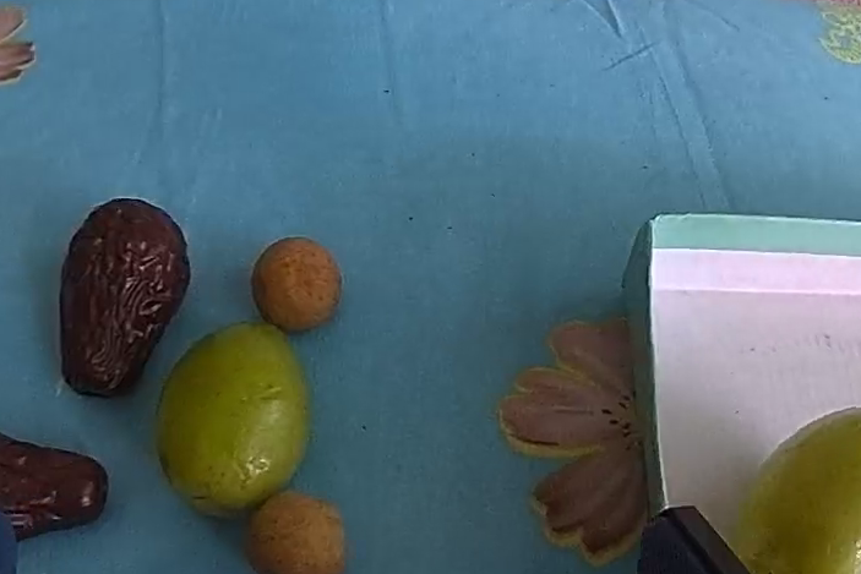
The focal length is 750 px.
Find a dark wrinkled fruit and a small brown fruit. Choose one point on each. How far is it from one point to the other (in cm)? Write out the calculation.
Dark wrinkled fruit: at (3, 484), depth ≈ 17.3 cm
Small brown fruit: at (297, 539), depth ≈ 16.2 cm
Offset across the image ≈ 7.5 cm
Depth offset = 17.3 - 16.2 = 1.1 cm
Total distance = √(offset across the image² + depth offset²) = √(7.5² + 1.1²) = 7.6 cm
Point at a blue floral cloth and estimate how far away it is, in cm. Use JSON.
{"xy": [431, 110], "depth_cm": 26.1}
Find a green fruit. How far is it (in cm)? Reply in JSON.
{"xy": [235, 419], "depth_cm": 17.2}
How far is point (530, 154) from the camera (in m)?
0.247
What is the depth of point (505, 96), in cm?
26.3
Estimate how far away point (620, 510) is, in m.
0.178
